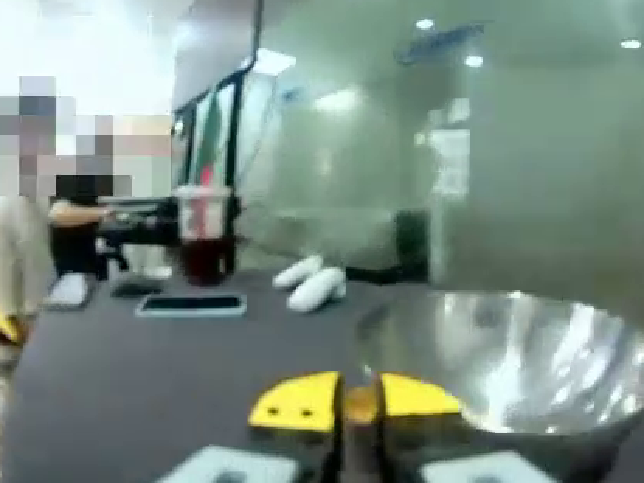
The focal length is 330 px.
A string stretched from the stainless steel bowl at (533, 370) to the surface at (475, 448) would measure 17.9 cm.
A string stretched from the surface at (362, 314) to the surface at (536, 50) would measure 55.1 cm.
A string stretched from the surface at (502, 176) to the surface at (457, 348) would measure 42.6 cm.
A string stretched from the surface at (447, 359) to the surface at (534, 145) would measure 44.2 cm.
